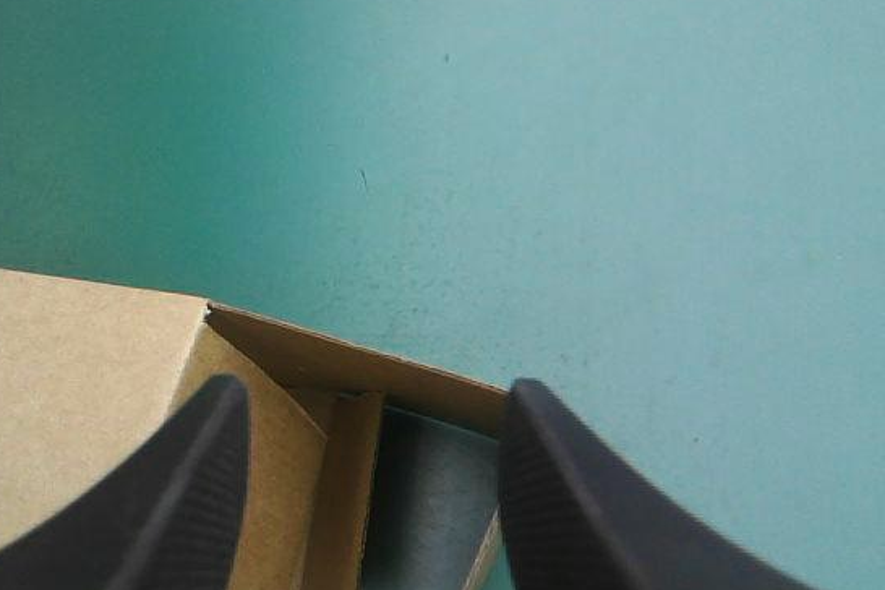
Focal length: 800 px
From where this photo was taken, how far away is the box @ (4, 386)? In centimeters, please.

Roughly 23.4 cm from the viewpoint.

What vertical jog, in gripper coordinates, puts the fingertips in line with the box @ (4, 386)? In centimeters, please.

Move the gripper 5.3 cm down.

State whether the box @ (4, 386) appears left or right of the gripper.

Going by the photo, left.

